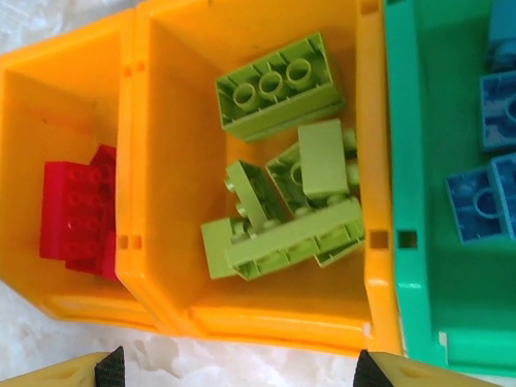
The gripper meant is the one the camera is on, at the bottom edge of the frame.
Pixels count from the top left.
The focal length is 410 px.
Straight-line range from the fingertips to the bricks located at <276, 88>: 170 millimetres.
